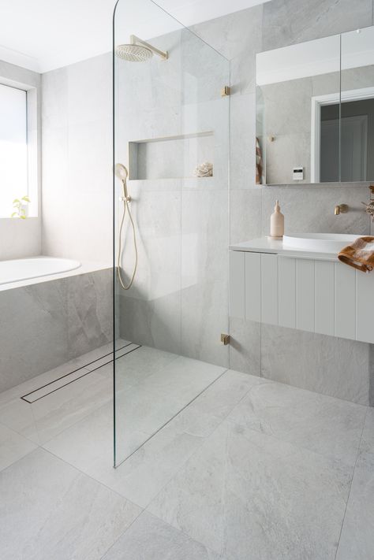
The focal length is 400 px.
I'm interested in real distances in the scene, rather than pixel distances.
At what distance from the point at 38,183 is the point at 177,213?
7.49 ft

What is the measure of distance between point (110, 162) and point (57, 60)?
1090 mm

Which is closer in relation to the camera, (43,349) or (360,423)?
(360,423)

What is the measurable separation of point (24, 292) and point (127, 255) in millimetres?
1121

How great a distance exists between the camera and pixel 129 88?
1675mm

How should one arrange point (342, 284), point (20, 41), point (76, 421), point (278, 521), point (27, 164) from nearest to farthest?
point (278, 521) < point (342, 284) < point (76, 421) < point (20, 41) < point (27, 164)

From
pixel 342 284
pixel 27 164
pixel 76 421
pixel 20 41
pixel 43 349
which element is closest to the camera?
pixel 342 284

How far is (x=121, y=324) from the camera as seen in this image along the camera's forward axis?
1717 mm

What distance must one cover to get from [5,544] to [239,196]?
210 cm

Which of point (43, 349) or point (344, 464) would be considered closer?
point (344, 464)

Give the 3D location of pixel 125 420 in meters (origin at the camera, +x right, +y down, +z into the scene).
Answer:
(-0.28, 0.65, 1.84)

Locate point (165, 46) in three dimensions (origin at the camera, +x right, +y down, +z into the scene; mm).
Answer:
(-101, -1089, 1863)

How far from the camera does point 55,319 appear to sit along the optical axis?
2799 mm

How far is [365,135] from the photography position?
2.04m

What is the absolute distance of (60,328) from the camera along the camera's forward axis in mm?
2838

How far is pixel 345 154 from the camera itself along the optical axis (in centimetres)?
210

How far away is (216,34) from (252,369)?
217cm

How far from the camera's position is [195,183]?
222 cm

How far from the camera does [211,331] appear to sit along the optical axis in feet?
8.29

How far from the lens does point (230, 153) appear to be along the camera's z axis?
8.36 ft

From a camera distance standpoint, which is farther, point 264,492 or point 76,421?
point 76,421

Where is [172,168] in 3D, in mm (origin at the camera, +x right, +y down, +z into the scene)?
(-74, -563, 2021)

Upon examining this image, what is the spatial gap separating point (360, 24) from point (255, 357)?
1984 millimetres
